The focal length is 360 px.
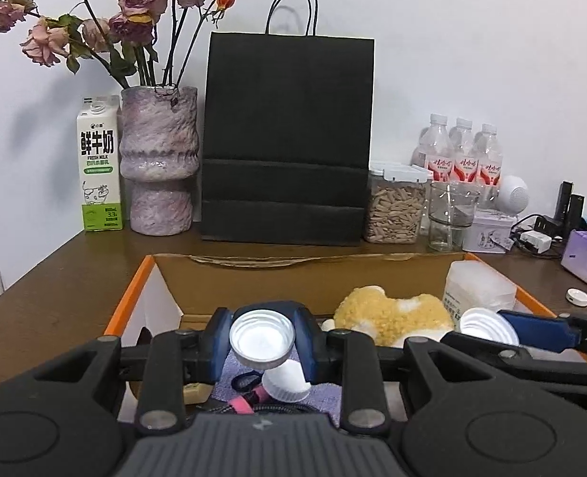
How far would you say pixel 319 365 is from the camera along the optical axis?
10.0 centimetres

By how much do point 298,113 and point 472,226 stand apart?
35.6 centimetres

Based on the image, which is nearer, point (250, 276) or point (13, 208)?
point (250, 276)

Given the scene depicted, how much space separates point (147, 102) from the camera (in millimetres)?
477

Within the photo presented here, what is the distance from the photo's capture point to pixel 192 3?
39.6 cm

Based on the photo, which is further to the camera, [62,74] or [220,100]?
[62,74]

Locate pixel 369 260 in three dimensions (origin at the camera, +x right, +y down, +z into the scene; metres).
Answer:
(0.075, 0.022, 0.348)

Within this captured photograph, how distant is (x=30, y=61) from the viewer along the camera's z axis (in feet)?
1.748

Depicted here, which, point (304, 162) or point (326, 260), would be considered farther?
point (304, 162)

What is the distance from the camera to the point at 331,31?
571 mm

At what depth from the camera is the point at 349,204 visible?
1.832 feet

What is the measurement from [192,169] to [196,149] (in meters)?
0.036

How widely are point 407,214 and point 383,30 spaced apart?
0.349 m

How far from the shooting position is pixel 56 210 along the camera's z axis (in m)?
0.648

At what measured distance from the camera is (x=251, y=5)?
0.545 meters

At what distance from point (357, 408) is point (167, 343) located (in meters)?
0.054

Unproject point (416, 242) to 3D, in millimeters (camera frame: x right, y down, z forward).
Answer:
(219, 8, 605)

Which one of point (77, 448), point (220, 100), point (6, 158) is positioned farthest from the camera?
point (6, 158)

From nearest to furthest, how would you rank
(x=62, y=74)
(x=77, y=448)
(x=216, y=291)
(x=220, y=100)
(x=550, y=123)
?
1. (x=77, y=448)
2. (x=216, y=291)
3. (x=220, y=100)
4. (x=62, y=74)
5. (x=550, y=123)

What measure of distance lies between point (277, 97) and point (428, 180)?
0.930 ft

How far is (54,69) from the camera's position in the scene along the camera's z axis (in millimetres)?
548

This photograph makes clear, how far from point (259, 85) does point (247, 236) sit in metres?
0.238

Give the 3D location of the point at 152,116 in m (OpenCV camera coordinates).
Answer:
(-0.212, -0.185, 0.486)
